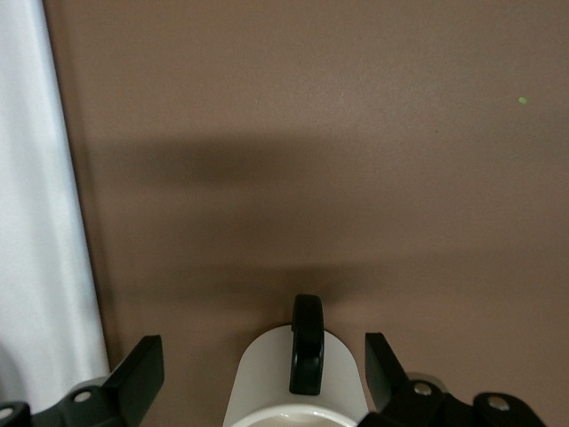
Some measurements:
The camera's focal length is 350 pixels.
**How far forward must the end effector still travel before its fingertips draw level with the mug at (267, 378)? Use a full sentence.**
Looking down the gripper's axis, the fingertips are behind the mug at (267, 378) by 2.6 centimeters.

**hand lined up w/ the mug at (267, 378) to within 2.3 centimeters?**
no

